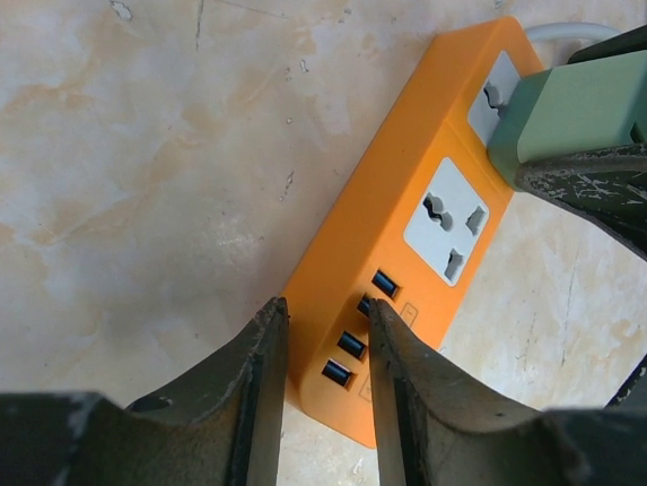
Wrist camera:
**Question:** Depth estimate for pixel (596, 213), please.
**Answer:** 15.5 cm

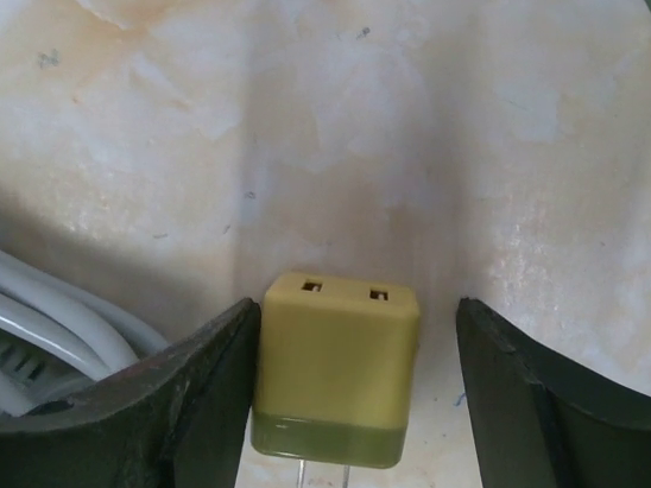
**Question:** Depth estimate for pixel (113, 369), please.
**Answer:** 13.3 cm

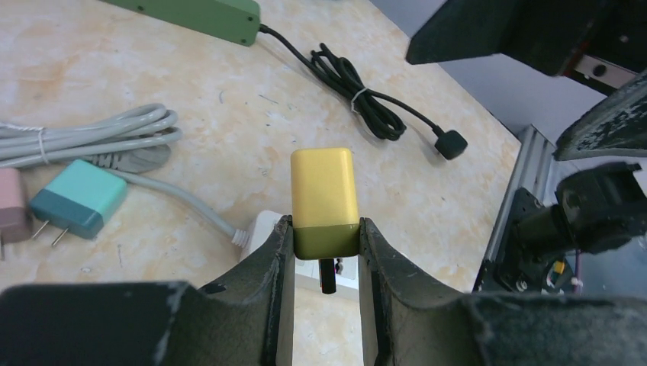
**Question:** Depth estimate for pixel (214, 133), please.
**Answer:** 33.4 cm

